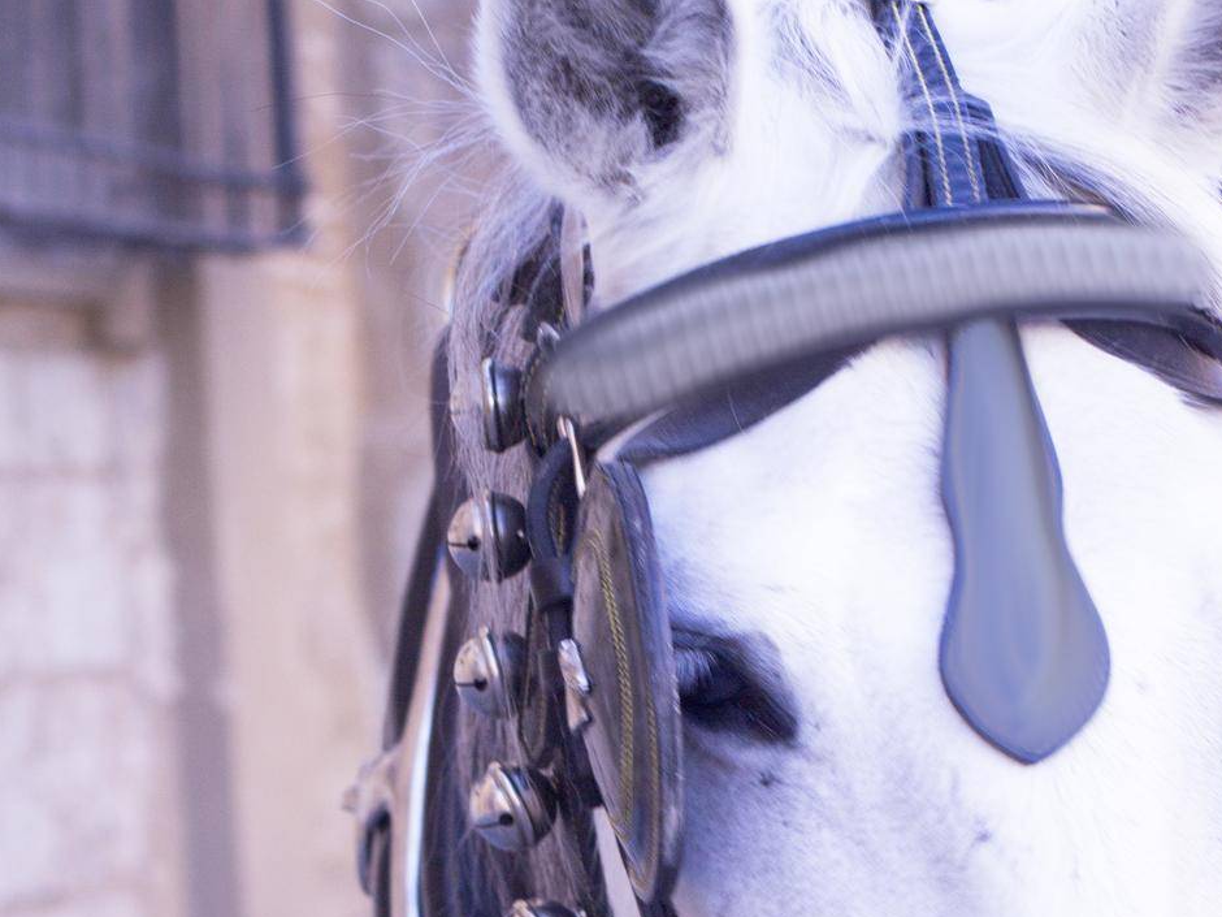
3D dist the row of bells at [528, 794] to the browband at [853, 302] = 0.26 metres
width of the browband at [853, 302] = 0.04 metres
